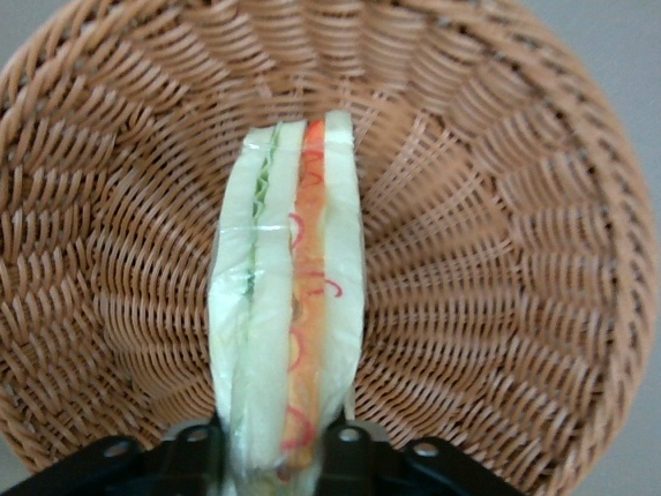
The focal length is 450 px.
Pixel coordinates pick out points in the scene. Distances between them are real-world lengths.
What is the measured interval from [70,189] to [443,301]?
0.185m

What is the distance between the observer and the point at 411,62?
0.586 feet

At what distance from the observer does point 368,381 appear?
0.771 ft

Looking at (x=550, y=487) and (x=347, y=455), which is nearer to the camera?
(x=347, y=455)

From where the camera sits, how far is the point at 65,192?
20.2 centimetres

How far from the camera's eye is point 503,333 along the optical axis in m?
0.225

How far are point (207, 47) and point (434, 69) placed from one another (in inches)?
3.58

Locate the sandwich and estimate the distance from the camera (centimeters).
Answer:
(288, 321), 13.3 centimeters

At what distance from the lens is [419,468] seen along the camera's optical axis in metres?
0.104

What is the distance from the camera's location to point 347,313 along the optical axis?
138mm

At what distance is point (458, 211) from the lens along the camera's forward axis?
210 mm

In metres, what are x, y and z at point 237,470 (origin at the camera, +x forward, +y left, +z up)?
(0.117, 0.025, -0.059)

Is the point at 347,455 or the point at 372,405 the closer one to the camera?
the point at 347,455

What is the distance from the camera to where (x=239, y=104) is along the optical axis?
20.3 cm

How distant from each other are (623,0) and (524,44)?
0.267ft

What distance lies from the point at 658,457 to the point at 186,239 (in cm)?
28.5

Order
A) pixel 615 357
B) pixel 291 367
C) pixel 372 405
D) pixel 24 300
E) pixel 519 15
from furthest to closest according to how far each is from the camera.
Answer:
pixel 372 405, pixel 24 300, pixel 615 357, pixel 519 15, pixel 291 367

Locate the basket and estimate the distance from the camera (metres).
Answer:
(502, 264), 0.214 metres

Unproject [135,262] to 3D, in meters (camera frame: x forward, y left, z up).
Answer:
(0.223, 0.099, -0.007)
